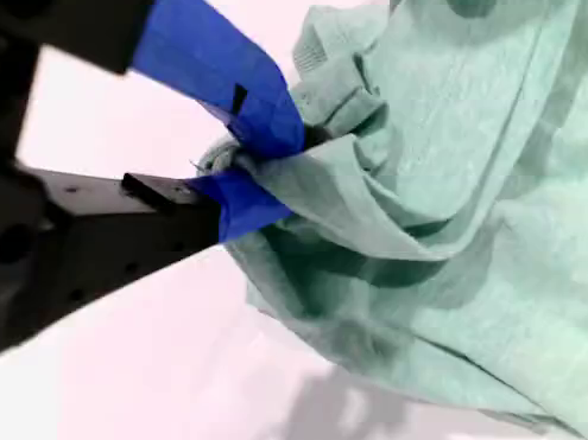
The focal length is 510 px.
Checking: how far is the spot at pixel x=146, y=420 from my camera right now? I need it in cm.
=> 21.6 cm
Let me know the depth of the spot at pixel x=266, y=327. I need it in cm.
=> 17.9 cm
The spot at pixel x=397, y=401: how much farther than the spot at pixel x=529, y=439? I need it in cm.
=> 2.3 cm
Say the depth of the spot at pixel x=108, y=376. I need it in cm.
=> 23.6 cm
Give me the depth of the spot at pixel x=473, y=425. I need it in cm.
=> 13.1 cm
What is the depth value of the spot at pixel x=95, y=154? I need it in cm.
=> 25.8 cm
